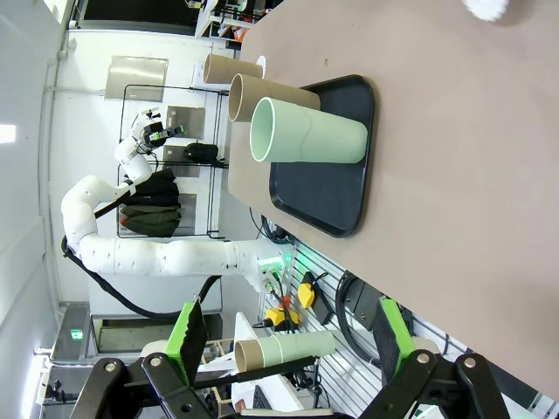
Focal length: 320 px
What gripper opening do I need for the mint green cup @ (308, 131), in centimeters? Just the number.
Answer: 7.3
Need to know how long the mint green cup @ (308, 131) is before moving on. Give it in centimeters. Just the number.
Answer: 17.2
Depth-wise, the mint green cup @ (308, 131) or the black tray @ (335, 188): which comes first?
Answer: mint green cup
